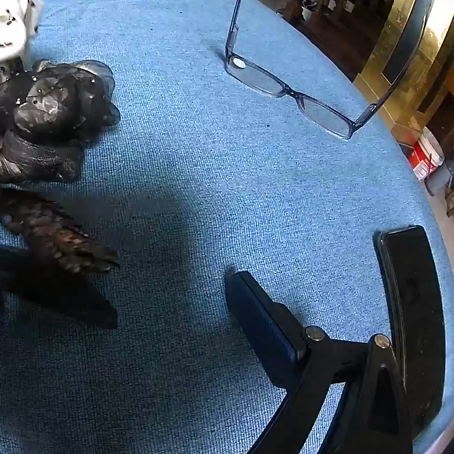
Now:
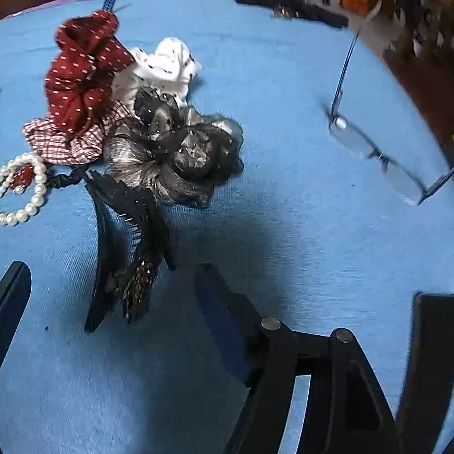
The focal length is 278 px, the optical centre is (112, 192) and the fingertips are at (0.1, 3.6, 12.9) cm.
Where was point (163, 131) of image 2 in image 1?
out of view
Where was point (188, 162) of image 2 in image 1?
[34, 117]
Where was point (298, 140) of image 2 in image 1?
[189, 84]
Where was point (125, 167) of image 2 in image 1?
out of view
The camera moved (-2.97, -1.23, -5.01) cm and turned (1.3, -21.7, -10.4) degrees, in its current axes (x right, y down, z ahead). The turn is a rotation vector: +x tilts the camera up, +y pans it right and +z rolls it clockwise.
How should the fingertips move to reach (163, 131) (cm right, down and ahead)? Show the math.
Match in image 1: out of view, so can't triangulate
Depth by eye ≈ 17.7 cm
Right of the camera ≈ 3.3 cm
Down from the camera ≈ -4.1 cm
From the fingertips = (right, down, depth) - fingertips = (3.3, -4.1, 17.7) - (0.1, 3.6, 12.9) = (3.2, -7.7, 4.8) cm
Between the fingers? no
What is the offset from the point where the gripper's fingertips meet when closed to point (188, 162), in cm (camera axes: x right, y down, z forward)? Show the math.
Match in image 1: (34, 117)
Lens distortion: small
With the camera's turn undone = (34, 117) rotated by (-1.3, 21.7, 10.4) degrees = (155, 122)
Disparity in y = 122 - 162 = -40 px
Pixels from centre = 122 - 192 = -70 px
Depth = (focal length · move down - pixels from centre · move ahead) / disparity = (278 · (-1.23) - (-70) · (-5.01)) / (-40) = (-341.94 - 350.7) / (-40) = -692.64 / (-40) = 17.3 cm
Right of the camera ≈ 4.9 cm
Down from the camera ≈ -2.0 cm
From the fingertips = (right, down, depth) - fingertips = (4.9, -2.0, 17.3) - (0.1, 3.6, 12.9) = (4.8, -5.6, 4.4) cm
Between the fingers? no
